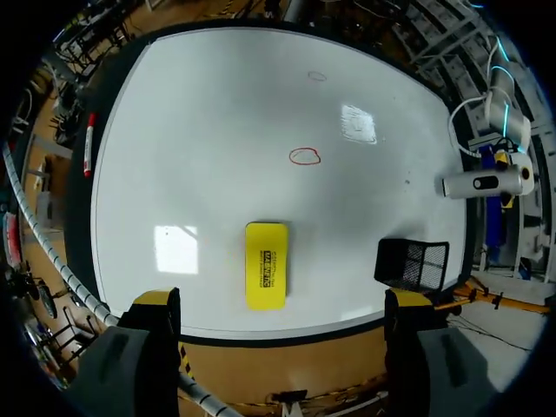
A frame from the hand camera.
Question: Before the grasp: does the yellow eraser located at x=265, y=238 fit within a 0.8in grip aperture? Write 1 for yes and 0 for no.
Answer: 0

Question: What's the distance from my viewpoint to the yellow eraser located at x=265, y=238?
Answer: roughly 8.2in

